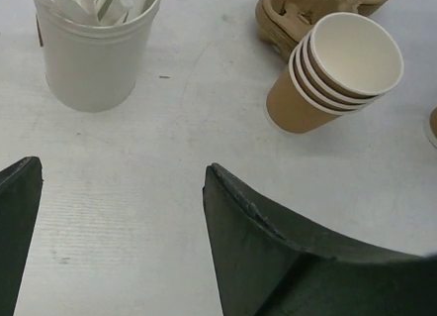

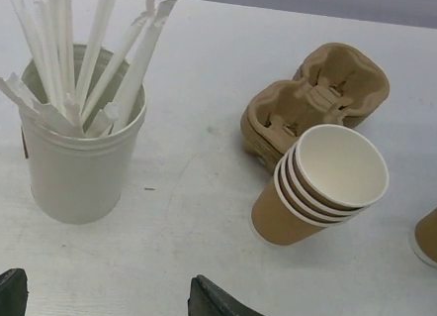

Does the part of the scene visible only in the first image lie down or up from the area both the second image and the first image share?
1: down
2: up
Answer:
1: down
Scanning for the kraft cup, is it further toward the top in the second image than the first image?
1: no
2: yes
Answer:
1: no
